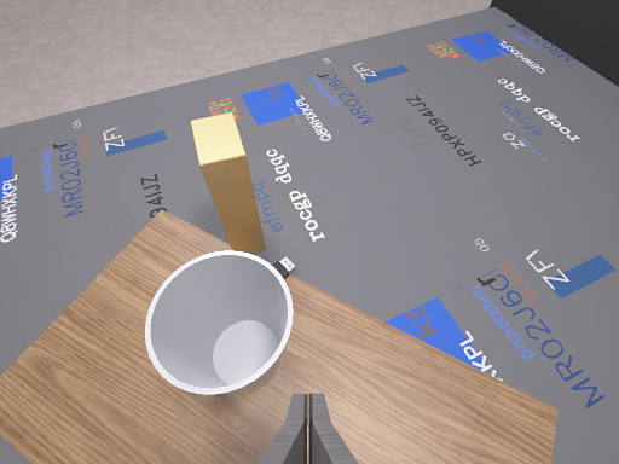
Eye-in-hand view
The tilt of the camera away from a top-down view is 32°.
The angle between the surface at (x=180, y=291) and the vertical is 8°.
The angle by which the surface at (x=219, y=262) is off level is 82°.
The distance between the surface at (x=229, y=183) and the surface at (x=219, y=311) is 10.3 cm.
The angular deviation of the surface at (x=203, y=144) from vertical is 90°.
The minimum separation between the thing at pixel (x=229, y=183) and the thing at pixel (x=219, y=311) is 4.9 cm.
